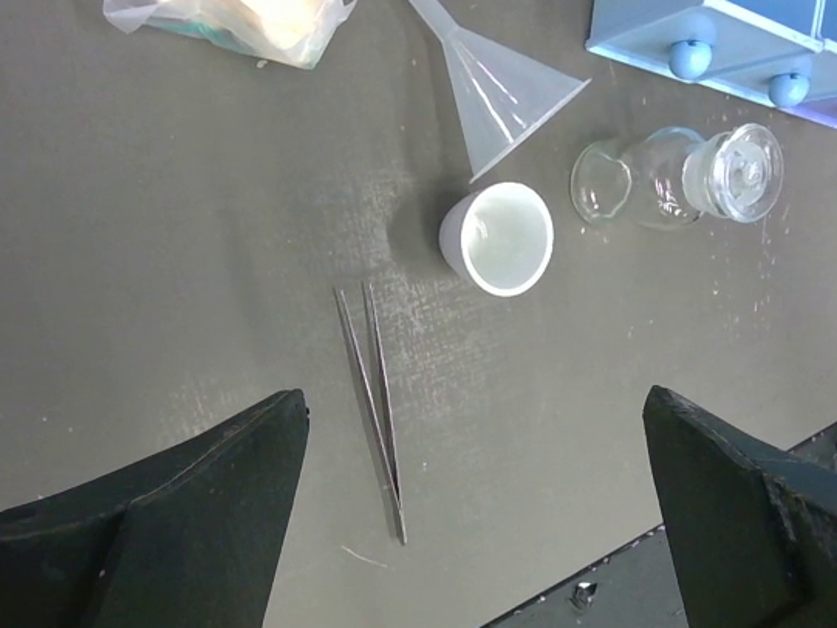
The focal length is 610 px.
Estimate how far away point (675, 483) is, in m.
0.124
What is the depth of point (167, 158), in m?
0.217
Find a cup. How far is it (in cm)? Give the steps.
Pixel: (497, 234)
Edges: (464, 199), (541, 276)
Span in pixels = sqrt((541 - 464)**2 + (276 - 199)**2) = 109 px
Physical span ~ 4.7 cm
Depth = focal length * physical span / span in pixels = 610 * 4.7 / 109 = 26.3 cm
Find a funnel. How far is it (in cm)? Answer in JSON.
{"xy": [508, 93], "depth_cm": 23.6}
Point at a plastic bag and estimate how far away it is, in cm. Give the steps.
Pixel: (273, 8)
Edges: (104, 11), (350, 11)
Span in pixels = 350 - 104 = 246 px
Physical span ~ 7.8 cm
Depth = focal length * physical span / span in pixels = 610 * 7.8 / 246 = 19.3 cm
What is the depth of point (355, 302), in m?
0.260
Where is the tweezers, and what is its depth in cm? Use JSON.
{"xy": [384, 430], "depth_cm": 27.6}
